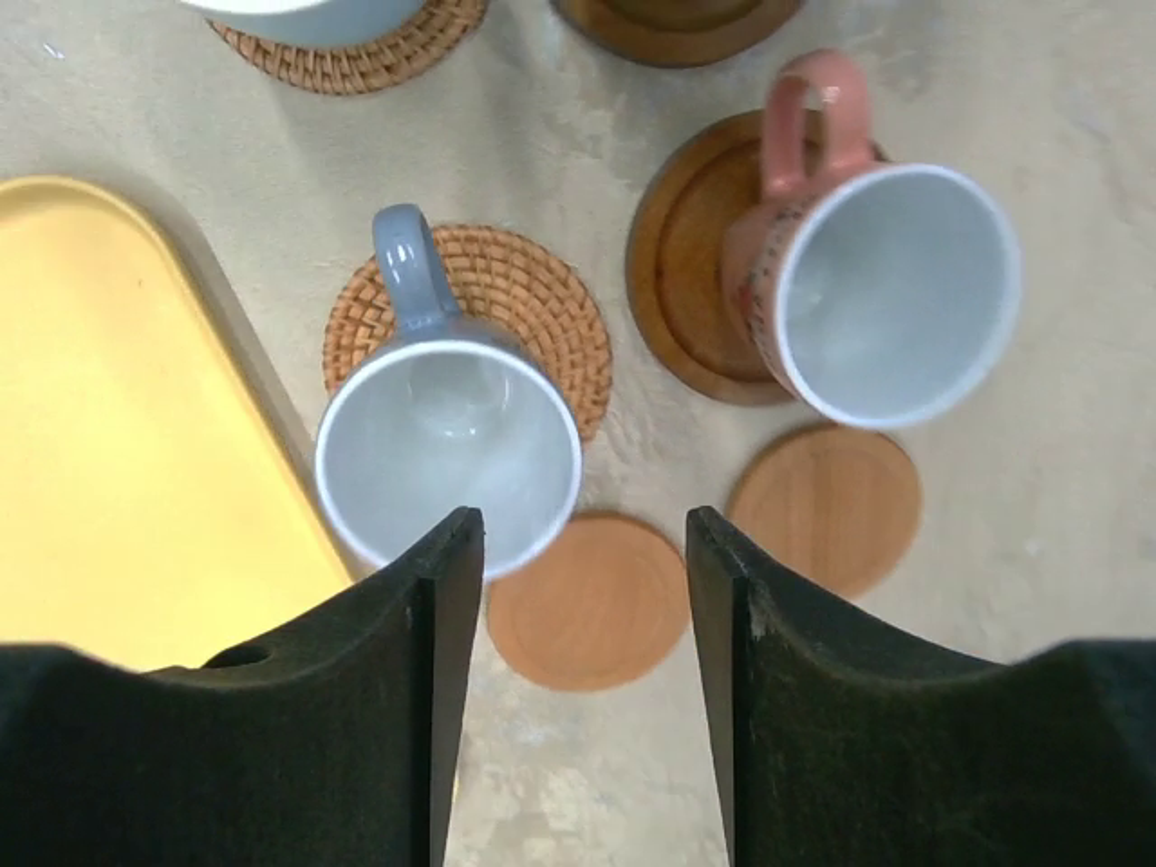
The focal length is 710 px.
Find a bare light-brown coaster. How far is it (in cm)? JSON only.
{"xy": [587, 600], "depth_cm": 31.1}
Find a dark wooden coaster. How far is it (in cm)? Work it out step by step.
Pixel: (683, 271)
Endpoints: (688, 141), (714, 398)
Apparent size = √((714 − 688)² + (398 − 141)²) = 258 px
Physical size ≈ 9.4 cm
Depth = focal length × physical size / apparent size = 710 × 9.4 / 258 = 25.9 cm
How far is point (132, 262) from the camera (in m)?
0.240
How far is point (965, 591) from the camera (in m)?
0.346
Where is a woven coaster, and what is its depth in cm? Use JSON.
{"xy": [524, 298], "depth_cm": 26.1}
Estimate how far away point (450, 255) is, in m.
0.252
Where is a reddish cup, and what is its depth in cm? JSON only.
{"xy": [885, 289], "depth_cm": 23.1}
